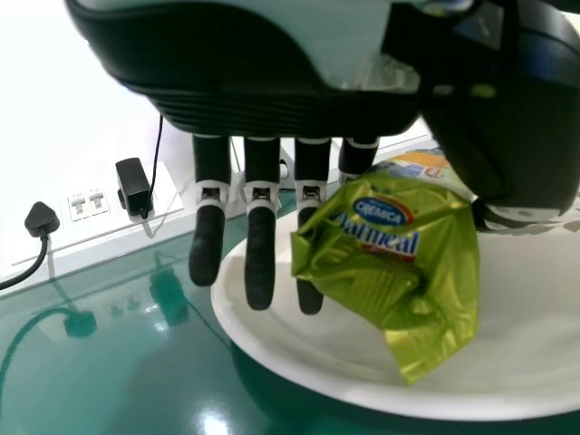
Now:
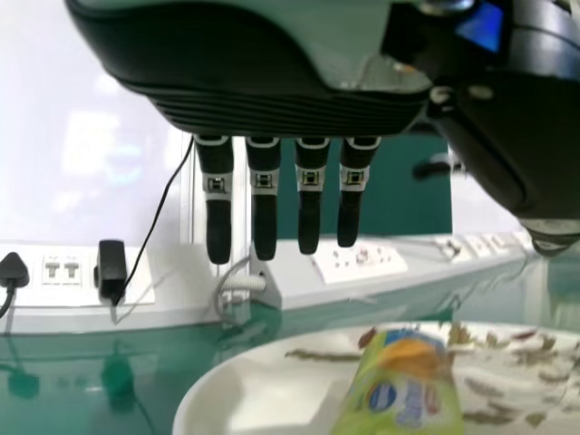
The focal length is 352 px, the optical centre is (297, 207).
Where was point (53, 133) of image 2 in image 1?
[44, 82]
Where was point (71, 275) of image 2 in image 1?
[98, 206]
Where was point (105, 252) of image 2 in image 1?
[123, 172]
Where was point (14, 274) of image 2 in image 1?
[43, 221]
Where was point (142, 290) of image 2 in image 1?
[169, 199]
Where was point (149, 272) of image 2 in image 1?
[172, 180]
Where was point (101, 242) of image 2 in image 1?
[117, 165]
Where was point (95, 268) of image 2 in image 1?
[119, 191]
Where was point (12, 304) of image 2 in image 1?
[48, 249]
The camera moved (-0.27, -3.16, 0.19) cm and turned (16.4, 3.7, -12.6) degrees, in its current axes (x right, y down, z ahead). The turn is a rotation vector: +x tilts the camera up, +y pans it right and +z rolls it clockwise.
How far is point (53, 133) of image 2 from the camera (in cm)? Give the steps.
Same point in image 1: (44, 82)
Lens distortion: too large to triangulate
Depth ~ 40.3 cm
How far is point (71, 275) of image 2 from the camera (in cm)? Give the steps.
Same point in image 1: (98, 206)
Lens distortion: too large to triangulate
Depth ~ 34.8 cm
